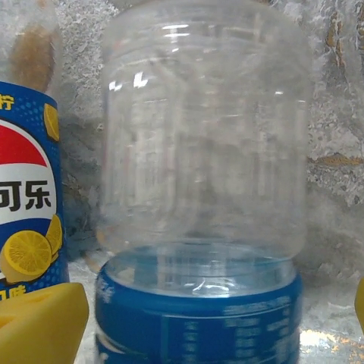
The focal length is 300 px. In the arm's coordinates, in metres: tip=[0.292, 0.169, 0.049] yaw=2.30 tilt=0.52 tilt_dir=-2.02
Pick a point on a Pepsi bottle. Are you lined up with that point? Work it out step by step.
Pepsi bottle: at (12, 197)
Spot straight below the gripper: (236, 270)
Offset right in the image: about -0.068 m
Offset up in the image: about 0.032 m
Image right, in the arm's axes = (cos(yaw), sin(yaw)) = (cos(2.30), sin(2.30)) = (-0.666, 0.746)
Image up, in the arm's axes = (-sin(yaw), cos(yaw)) = (-0.746, -0.666)
Move = offset right * image right + offset up * image up = -0.068 * (-0.666, 0.746) + 0.032 * (-0.746, -0.666) = (0.021, -0.072) m
Goal = tip + move = (0.292, 0.169) + (0.021, -0.072) = (0.313, 0.097) m
Distance to move = sqrt(0.021^2 + (-0.072)^2) = 0.075 m
Lined up (within 0.02 m)? 0.075 >= 0.02, so no
